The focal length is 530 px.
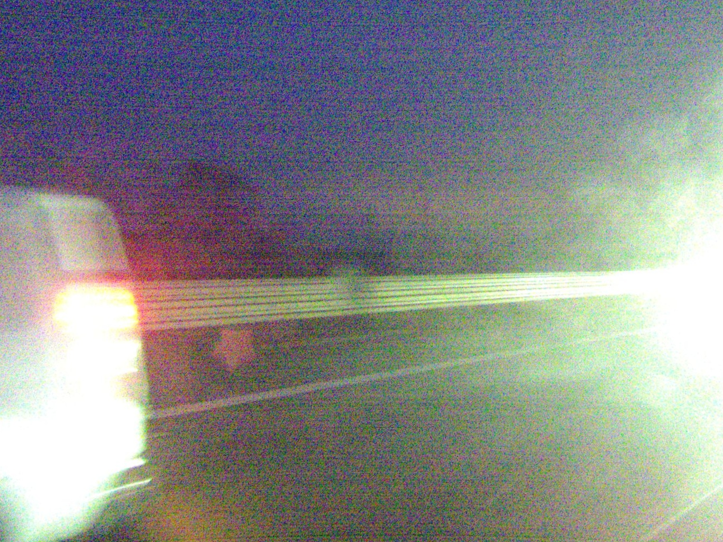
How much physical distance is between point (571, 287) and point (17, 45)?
14705 millimetres

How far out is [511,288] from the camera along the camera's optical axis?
13.3 m

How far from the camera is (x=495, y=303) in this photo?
44.5 feet

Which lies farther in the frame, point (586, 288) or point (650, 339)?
point (586, 288)

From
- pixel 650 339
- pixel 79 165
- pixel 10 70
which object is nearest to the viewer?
pixel 10 70

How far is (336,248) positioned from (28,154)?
4713cm

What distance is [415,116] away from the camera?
2235 mm

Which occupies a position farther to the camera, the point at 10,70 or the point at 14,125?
the point at 14,125

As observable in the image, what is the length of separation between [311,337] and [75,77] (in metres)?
7.69

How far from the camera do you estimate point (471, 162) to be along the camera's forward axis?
2.40 metres

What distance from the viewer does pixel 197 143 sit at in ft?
8.61

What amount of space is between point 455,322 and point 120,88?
1050 cm

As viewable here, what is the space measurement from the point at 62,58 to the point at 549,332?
31.6ft

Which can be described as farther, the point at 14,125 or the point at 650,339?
the point at 650,339

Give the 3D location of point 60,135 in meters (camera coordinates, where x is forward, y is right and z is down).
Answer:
(2.32, -1.28, -0.56)

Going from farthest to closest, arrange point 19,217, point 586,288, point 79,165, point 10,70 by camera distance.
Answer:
1. point 586,288
2. point 79,165
3. point 19,217
4. point 10,70

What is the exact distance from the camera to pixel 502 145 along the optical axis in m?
2.69

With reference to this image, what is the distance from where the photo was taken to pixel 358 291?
10.5m

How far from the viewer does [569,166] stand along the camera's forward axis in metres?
2.70

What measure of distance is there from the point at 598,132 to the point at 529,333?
7.84 metres

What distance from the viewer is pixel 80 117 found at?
234cm

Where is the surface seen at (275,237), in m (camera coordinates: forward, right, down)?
(58.05, -9.16, -3.51)

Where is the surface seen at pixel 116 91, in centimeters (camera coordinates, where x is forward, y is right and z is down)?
(240, -109, -77)
